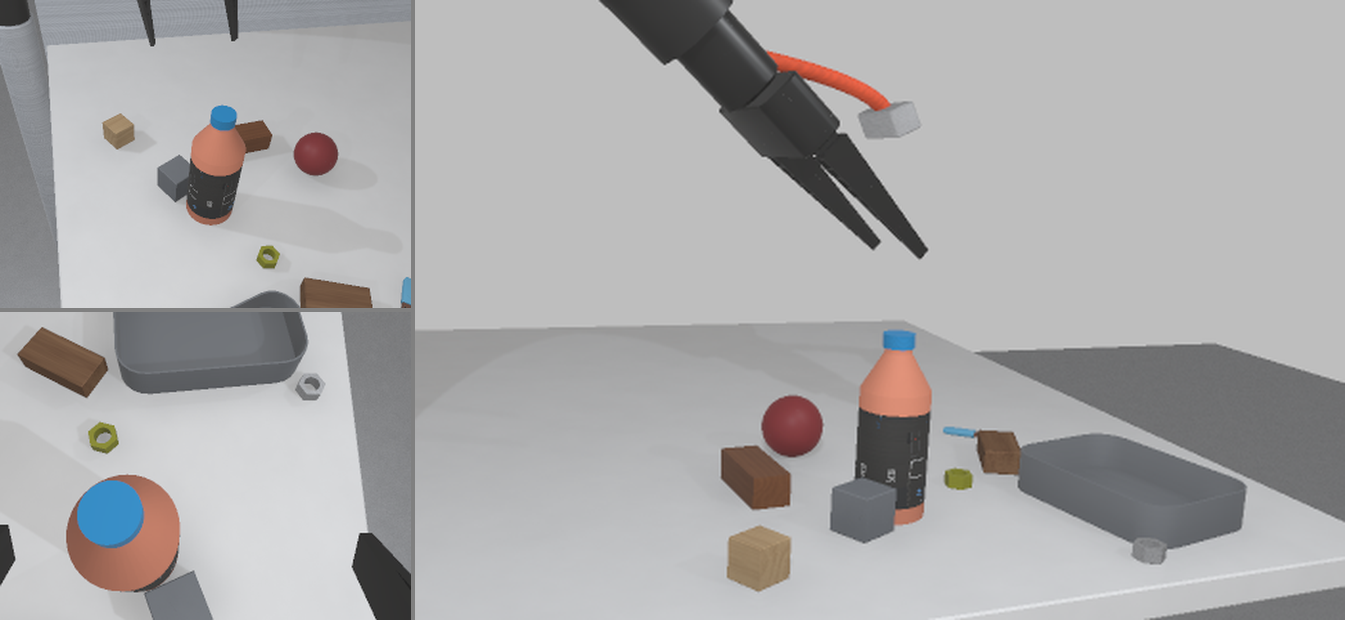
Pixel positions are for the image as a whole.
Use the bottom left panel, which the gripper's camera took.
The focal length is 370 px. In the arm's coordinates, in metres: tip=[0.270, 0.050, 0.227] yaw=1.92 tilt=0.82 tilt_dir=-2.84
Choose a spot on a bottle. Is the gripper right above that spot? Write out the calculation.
Bottle: pixel (119, 523)
Where the gripper would land, going straight down: (177, 578)
Error right in the image: about -0.029 m
Error up in the image: about 0.018 m
Image right, in the arm's axes = (cos(yaw), sin(yaw)) = (cos(1.92), sin(1.92)) = (-0.342, 0.940)
Image up, in the arm's axes = (-sin(yaw), cos(yaw)) = (-0.940, -0.342)
Move = error right * image right + error up * image up = -0.029 * (-0.342, 0.940) + 0.018 * (-0.940, -0.342) = (-0.007, -0.033) m
New position = tip + move = (0.270, 0.050) + (-0.007, -0.033) = (0.263, 0.017) m
Length of the move = sqrt((-0.007)^2 + (-0.033)^2) = 0.034 m
Lined up (within 0.02 m)? 0.034 >= 0.02, so no
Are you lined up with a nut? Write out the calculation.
Nut: pixel (102, 430)
Where the gripper would land, going straight down: (177, 578)
Error right in the image: about -0.079 m
Error up in the image: about 0.134 m
Image right, in the arm's axes = (cos(yaw), sin(yaw)) = (cos(1.92), sin(1.92)) = (-0.342, 0.940)
Image up, in the arm's axes = (-sin(yaw), cos(yaw)) = (-0.940, -0.342)
Move = error right * image right + error up * image up = -0.079 * (-0.342, 0.940) + 0.134 * (-0.940, -0.342) = (-0.099, -0.120) m
New position = tip + move = (0.270, 0.050) + (-0.099, -0.120) = (0.171, -0.070) m
Length of the move = sqrt((-0.099)^2 + (-0.120)^2) = 0.156 m
Lined up (within 0.02 m)? 0.156 >= 0.02, so no
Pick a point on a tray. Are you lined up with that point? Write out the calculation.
Tray: pixel (206, 325)
Where the gripper would land, going straight down: (177, 578)
Error right in the image: about 0.023 m
Error up in the image: about 0.275 m
Image right, in the arm's axes = (cos(yaw), sin(yaw)) = (cos(1.92), sin(1.92)) = (-0.342, 0.940)
Image up, in the arm's axes = (-sin(yaw), cos(yaw)) = (-0.940, -0.342)
Move = error right * image right + error up * image up = 0.023 * (-0.342, 0.940) + 0.275 * (-0.940, -0.342) = (-0.266, -0.072) m
New position = tip + move = (0.270, 0.050) + (-0.266, -0.072) = (0.004, -0.022) m
Length of the move = sqrt((-0.266)^2 + (-0.072)^2) = 0.276 m
Lined up (within 0.02 m)? 0.276 >= 0.02, so no
